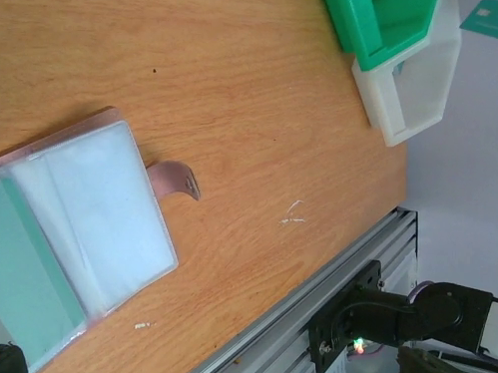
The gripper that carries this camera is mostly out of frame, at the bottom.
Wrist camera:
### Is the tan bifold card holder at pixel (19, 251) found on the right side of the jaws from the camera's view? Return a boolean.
false

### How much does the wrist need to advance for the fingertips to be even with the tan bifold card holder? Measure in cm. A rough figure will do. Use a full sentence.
Along where the gripper points, the separation between its tips and the tan bifold card holder is 8 centimeters.

